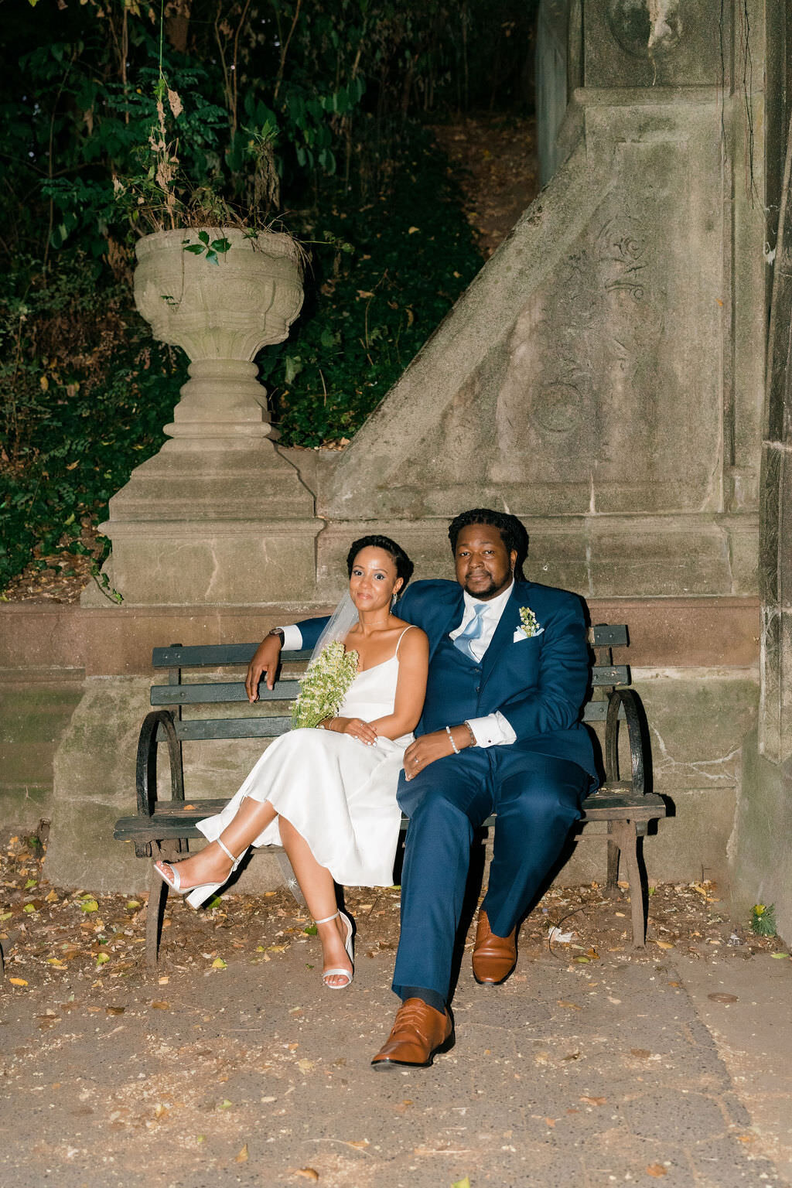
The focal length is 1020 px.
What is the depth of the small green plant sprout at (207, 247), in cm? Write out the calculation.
Edge pixels: (182, 243), (219, 260)
Real span ≈ 18.4 cm
Span in the image = √((219 − 182)² + (260 − 243)²) = 41 px
Depth = focal length × real span / span in the image = 1020 × 18.4 / 41 = 457.8 cm
